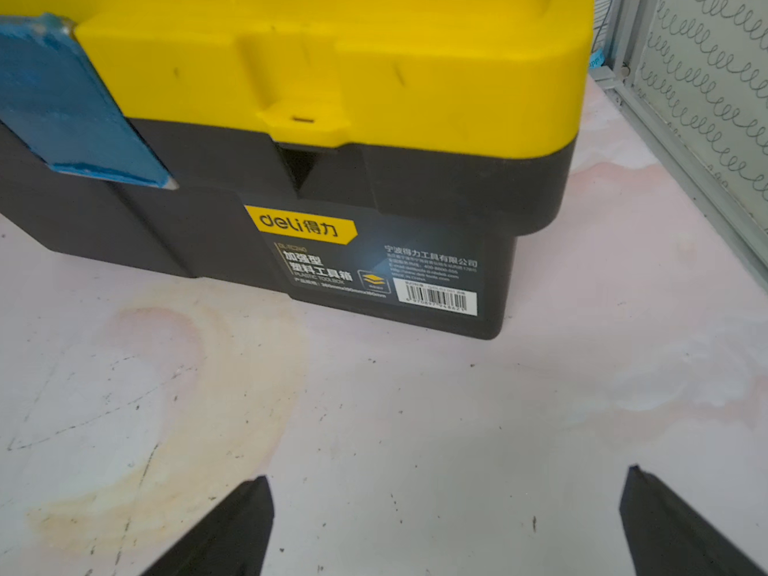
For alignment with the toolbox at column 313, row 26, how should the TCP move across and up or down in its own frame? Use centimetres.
Left by 3.5 centimetres; up by 9.7 centimetres
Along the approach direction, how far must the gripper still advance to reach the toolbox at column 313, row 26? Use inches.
2.3 inches
